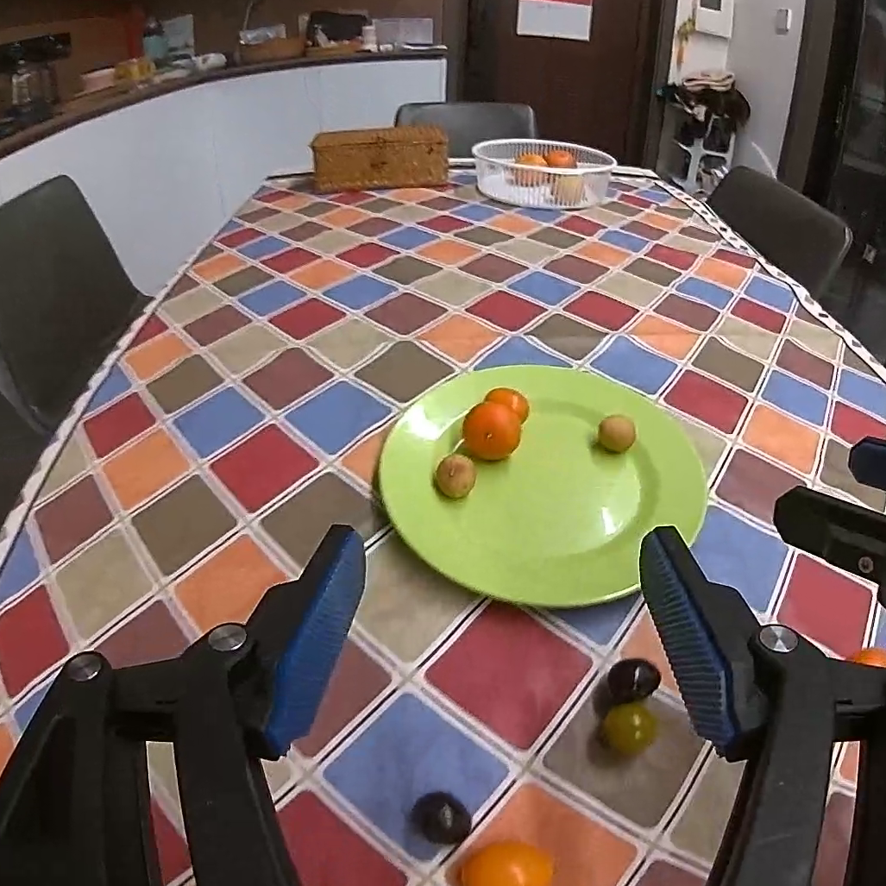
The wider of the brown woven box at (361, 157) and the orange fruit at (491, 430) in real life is the brown woven box.
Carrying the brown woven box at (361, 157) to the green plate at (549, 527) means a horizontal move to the right in the frame.
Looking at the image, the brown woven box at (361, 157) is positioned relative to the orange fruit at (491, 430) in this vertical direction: up.
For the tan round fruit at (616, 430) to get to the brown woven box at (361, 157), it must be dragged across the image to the left.
